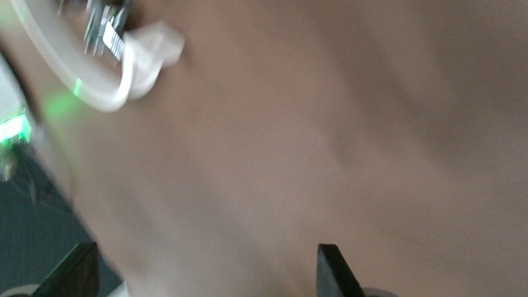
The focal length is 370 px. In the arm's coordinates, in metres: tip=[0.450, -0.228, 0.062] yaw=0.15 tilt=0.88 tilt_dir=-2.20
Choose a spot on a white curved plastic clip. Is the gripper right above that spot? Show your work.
White curved plastic clip: at (154, 46)
Going straight down, the gripper lands at: (292, 173)
Gap right in the picture ≈ -0.088 m
Gap up in the picture ≈ 0.056 m
Picture right, in the arm's axes = (cos(yaw), sin(yaw)) = (cos(0.15), sin(0.15)) = (0.989, 0.149)
Picture up, in the arm's axes = (-sin(yaw), cos(yaw)) = (-0.149, 0.989)
Move = gap right · picture right + gap up · picture up = -0.088 · (0.989, 0.149) + 0.056 · (-0.149, 0.989) = (-0.095, 0.042) m
Goal = tip + move = (0.450, -0.228) + (-0.095, 0.042) = (0.355, -0.186) m
Length of the move = √((-0.095)² + 0.042²) = 0.104 m
Lined up (within 0.02 m)? 0.104 ≥ 0.02, so no
